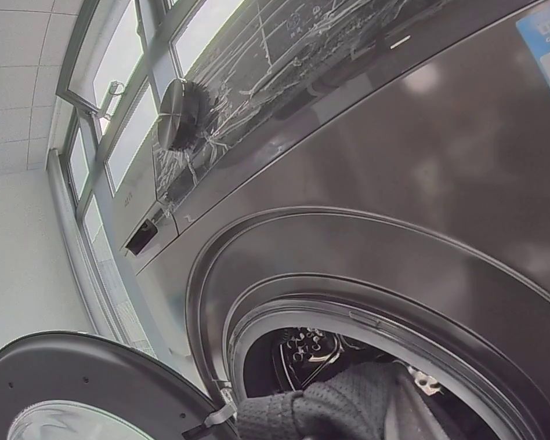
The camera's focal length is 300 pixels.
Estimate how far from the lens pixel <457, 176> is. About 0.117 metres from the camera.
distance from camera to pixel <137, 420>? The camera is 0.338 metres from pixel <137, 420>.
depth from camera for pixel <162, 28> The depth is 1.644 metres.
